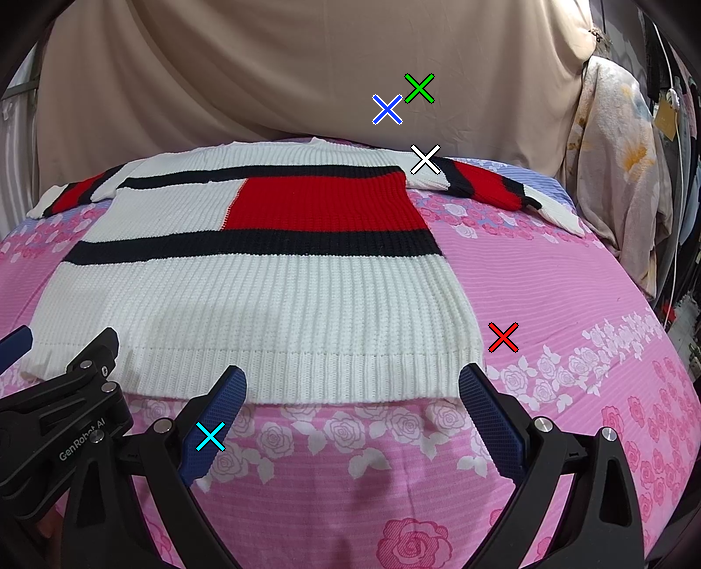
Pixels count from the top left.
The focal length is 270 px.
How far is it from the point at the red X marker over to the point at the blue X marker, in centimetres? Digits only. 52.6
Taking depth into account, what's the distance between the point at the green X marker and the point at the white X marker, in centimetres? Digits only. 22.0
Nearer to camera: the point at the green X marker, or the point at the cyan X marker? point at the cyan X marker
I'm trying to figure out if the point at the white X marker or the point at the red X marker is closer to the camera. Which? point at the red X marker
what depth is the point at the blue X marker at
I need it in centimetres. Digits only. 48.2
